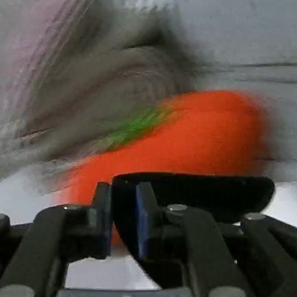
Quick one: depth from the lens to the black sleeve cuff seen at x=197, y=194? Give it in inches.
Close to 6.4in.
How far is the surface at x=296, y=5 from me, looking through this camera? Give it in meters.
0.431m, roughly.
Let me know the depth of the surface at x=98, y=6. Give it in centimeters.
About 83.7cm.
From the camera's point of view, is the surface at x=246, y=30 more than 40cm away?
yes
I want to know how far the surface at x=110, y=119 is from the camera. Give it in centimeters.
98.8cm or so.
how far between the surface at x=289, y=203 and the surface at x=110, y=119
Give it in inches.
Approximately 28.7in.
